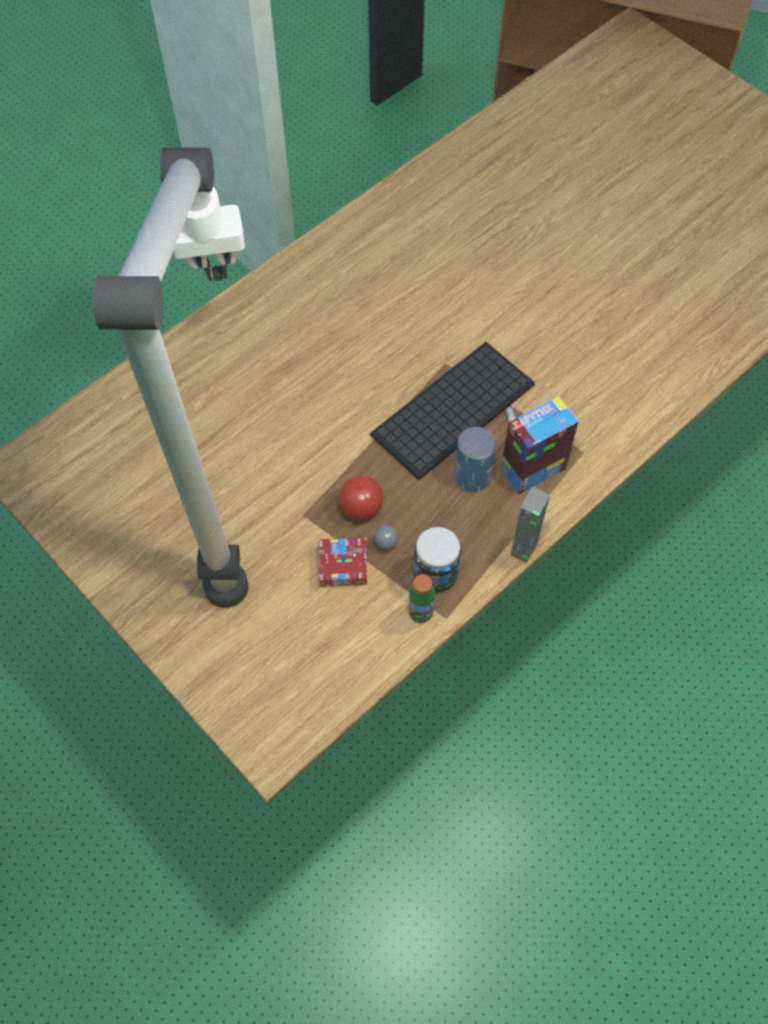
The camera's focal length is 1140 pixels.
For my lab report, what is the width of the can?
~0.06 metres
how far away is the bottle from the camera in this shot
~1.84 metres
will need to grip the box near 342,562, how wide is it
~0.08 metres
